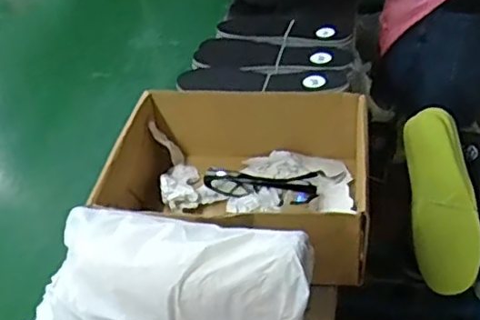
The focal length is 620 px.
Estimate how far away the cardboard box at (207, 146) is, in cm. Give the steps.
Endpoints: (86, 202), (368, 202)
Real span ≈ 31.5 cm
Span in pixels = 368 - 86 = 282 px
Depth = focal length × real span / span in pixels = 620 × 31.5 / 282 = 69.3 cm
